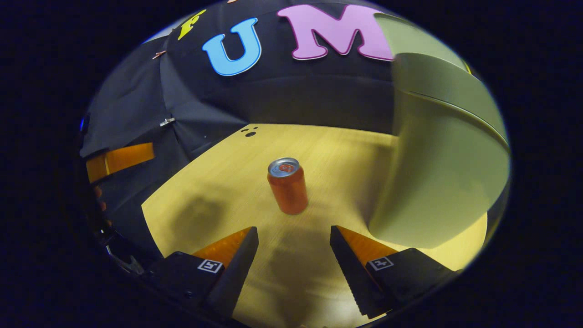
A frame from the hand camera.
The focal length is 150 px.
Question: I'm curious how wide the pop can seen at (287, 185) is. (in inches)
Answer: Just about 2.2 inches.

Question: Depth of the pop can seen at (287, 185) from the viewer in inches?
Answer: About 8.9 inches from the camera.

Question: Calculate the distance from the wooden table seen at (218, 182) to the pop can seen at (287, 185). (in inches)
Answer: It comes to 11.2 inches.

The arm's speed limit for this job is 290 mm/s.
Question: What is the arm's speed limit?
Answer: 290 mm/s

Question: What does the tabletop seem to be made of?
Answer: Light wood or wood laminate

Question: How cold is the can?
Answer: Can't tell from a photo

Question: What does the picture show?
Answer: A fisheye view of a red can standing on a light wooden table between two gripper fingers, with colorful letters on a dark backdrop behind it.

